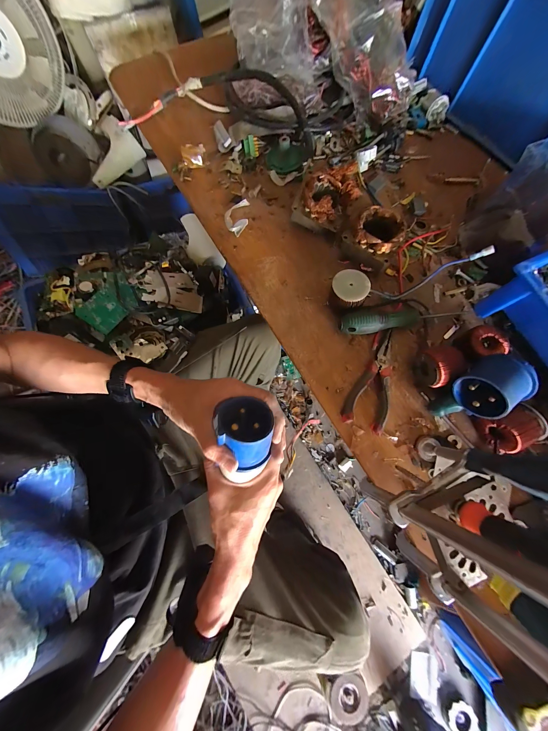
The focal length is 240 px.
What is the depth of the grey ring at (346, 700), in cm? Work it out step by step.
Opposite edges: (349, 673), (349, 727)
Actual size parallel to the image plane: about 12.5 cm
Size in the image = 727 - 673 = 54 px
Distance = focal length * actual size / size in the image = 240 * 12.5 / 54 = 55.6 cm
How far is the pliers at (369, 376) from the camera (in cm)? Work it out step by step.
Opposite edges: (383, 332), (351, 421)
Actual size parallel to the image plane: about 13.1 cm
Size in the image = sqrt((383 - 351)^2 + (421 - 332)^2) = 95 px
Distance = focal length * actual size / size in the image = 240 * 13.1 / 95 = 33.1 cm
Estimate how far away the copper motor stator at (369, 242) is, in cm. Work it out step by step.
Opposite edges: (392, 210), (354, 263)
Actual size parallel to the image plane: about 9.9 cm
Size in the image = sqrt((392 - 354)^2 + (263 - 210)^2) = 65 px
Distance = focal length * actual size / size in the image = 240 * 9.9 / 65 = 36.6 cm
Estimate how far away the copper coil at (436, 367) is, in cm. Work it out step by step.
Opposite edges: (412, 366), (465, 366)
Actual size parallel to the image plane: about 7.1 cm
Size in the image = 465 - 412 = 53 px
Distance = focal length * actual size / size in the image = 240 * 7.1 / 53 = 32.2 cm
